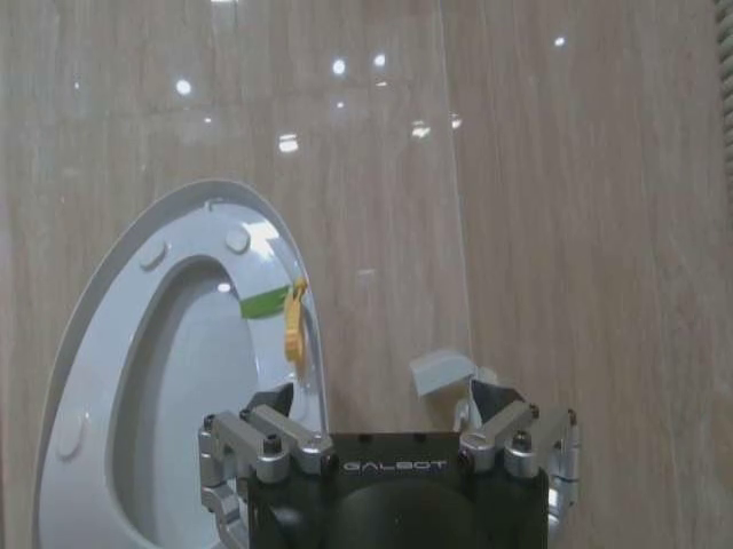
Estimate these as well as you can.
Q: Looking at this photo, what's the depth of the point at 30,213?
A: Approx. 0.847 metres
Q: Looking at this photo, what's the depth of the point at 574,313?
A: Approx. 0.433 metres
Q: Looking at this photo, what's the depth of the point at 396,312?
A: Approx. 0.844 metres
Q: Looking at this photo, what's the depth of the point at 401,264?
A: Approx. 0.849 metres
